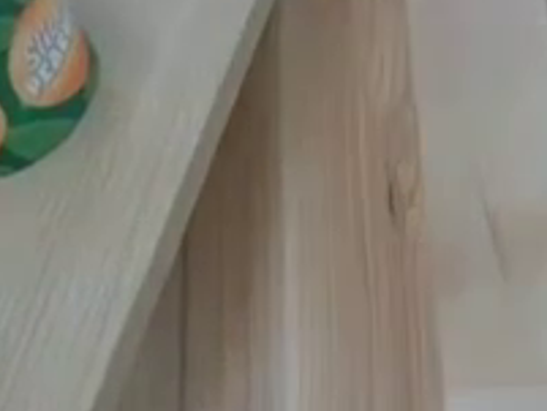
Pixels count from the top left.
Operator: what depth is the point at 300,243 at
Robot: Close to 27.5 centimetres.
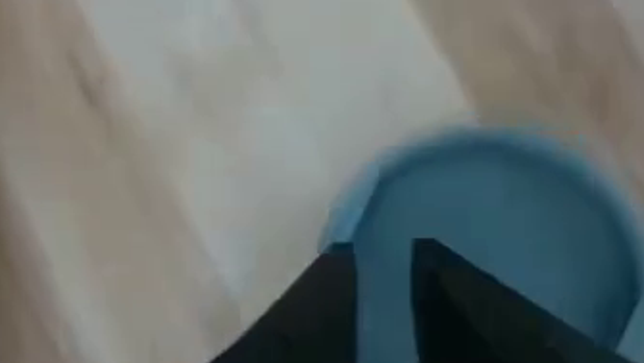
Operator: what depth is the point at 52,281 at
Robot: Close to 18.5 centimetres.
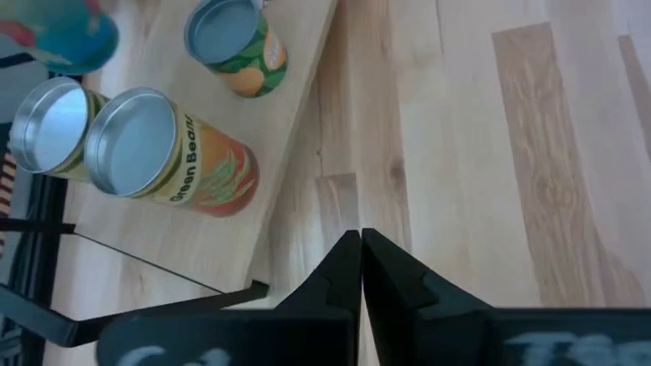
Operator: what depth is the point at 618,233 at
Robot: Close to 23.8 centimetres.
